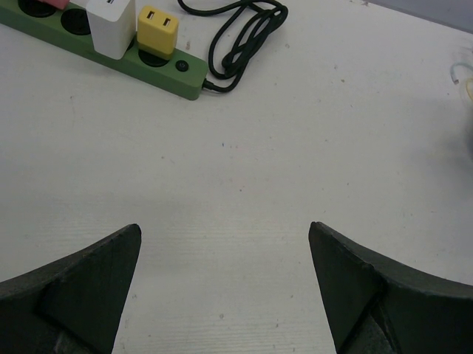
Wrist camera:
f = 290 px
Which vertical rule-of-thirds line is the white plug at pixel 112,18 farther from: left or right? right
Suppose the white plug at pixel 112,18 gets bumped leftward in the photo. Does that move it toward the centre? no
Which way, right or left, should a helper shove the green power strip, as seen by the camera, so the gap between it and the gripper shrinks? right
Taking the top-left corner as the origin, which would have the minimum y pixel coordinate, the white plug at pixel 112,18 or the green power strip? the white plug
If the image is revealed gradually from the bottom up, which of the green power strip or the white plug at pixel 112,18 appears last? the white plug
